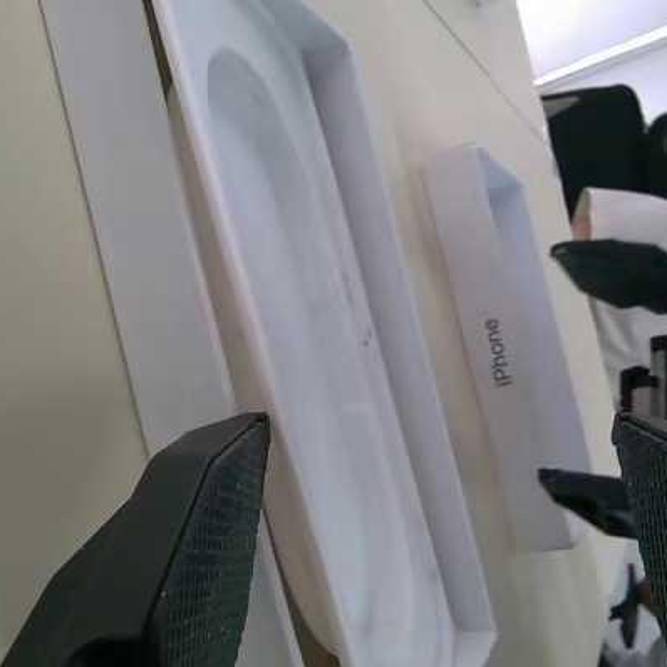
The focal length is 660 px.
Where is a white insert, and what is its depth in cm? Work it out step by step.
Pixel: (495, 257)
Opposite edges: (469, 147), (564, 546)
Apparent size = √((564 - 469)² + (546 - 147)²) = 410 px
Physical size ≈ 20.3 cm
Depth = focal length × physical size / apparent size = 660 × 20.3 / 410 = 32.7 cm
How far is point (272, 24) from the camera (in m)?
0.168
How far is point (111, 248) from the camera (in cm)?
12.0
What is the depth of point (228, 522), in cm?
8.6
